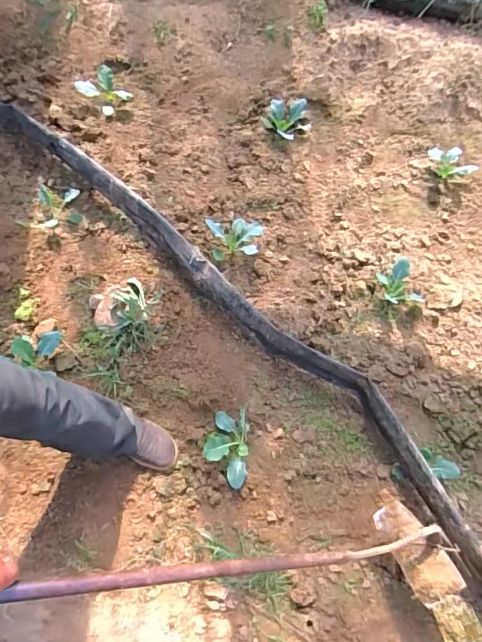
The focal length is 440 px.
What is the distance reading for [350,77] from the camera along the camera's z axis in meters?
1.668

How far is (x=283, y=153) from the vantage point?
158.1cm

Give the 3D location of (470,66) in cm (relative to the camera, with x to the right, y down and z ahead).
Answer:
(81.2, -90.1, 161.4)

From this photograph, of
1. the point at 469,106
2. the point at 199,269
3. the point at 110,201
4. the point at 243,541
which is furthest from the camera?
the point at 469,106

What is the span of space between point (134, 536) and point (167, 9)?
1878mm

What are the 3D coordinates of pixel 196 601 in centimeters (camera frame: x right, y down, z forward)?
(-10.8, 67.3, 103.3)

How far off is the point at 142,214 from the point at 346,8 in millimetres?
1188

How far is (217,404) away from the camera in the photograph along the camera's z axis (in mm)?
1253

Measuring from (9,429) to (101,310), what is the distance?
0.569 meters

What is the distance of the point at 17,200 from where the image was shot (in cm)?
147.9

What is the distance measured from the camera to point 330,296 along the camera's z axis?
4.543 ft

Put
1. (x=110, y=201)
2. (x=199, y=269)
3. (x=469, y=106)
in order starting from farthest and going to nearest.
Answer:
(x=469, y=106)
(x=110, y=201)
(x=199, y=269)

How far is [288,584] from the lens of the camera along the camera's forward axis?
106.8 cm

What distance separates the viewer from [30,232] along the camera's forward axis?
1447mm

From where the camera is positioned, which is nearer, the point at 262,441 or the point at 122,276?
the point at 262,441

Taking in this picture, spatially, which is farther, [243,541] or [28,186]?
[28,186]

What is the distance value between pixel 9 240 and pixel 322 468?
1206 mm

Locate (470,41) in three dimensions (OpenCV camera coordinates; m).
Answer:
(0.820, -0.998, 1.631)

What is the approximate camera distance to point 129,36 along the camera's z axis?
1741mm

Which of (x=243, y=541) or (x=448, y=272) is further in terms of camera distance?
(x=448, y=272)

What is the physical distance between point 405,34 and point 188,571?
6.120 feet

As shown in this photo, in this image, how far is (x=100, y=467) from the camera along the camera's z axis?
115.6 centimetres

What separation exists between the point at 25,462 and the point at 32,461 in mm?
18
